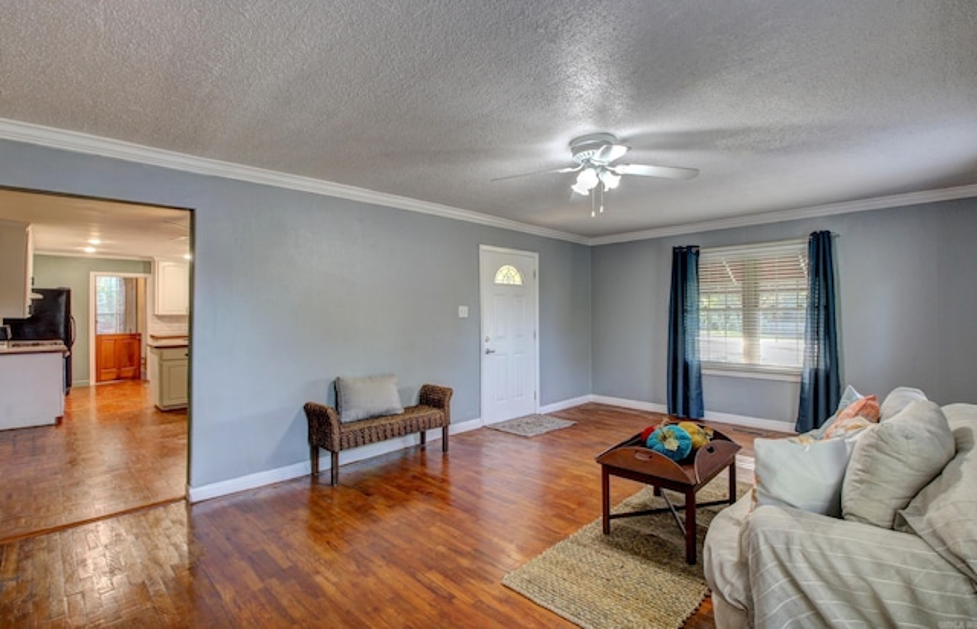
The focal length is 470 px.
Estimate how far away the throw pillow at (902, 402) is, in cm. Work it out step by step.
Edge pixels: (880, 418), (926, 396)
True span ≈ 25.7 cm
Apparent span = √((926 - 880)² + (418 - 396)²) = 51 px
Depth = focal length × true span / apparent span = 470 × 25.7 / 51 = 236.8 cm
